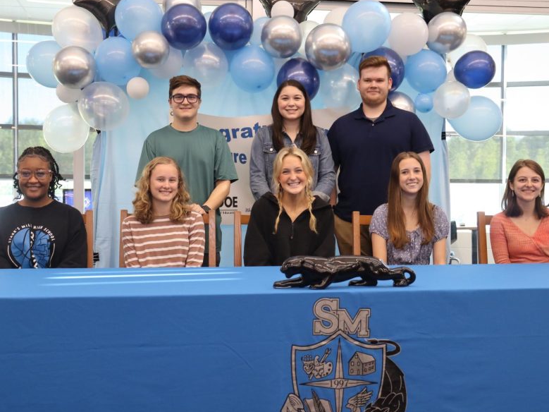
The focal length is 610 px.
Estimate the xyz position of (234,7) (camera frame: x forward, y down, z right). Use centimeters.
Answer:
(325, -106, -21)

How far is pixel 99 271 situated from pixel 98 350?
0.52 m

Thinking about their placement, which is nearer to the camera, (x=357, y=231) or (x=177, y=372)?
(x=177, y=372)

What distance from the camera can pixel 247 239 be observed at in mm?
2489

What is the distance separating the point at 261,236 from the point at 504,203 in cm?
114

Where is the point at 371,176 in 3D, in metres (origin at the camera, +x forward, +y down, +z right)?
(3.06, -0.15, 0.49)

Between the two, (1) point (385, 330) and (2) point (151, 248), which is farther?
(2) point (151, 248)

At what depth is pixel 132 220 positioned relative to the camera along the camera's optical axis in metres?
2.53

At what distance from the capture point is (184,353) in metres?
1.35

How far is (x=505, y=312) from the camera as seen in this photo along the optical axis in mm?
1429

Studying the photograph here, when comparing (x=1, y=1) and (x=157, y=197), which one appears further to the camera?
(x=1, y=1)

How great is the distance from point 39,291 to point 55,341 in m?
0.13

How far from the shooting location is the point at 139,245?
2470mm

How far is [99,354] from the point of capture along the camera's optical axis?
1.33 metres

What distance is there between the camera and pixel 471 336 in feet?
4.69

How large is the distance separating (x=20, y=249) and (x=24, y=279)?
0.91 meters

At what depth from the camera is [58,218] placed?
2504 mm

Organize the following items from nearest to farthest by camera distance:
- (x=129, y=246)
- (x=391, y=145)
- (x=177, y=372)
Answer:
(x=177, y=372), (x=129, y=246), (x=391, y=145)

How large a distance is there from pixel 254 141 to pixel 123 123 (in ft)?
3.08

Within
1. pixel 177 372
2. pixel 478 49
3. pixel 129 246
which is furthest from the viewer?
pixel 478 49

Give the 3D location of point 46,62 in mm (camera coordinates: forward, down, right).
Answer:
(3361, -792, -1258)

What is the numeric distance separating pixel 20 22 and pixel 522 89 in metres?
3.60

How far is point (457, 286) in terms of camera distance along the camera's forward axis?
57.5 inches
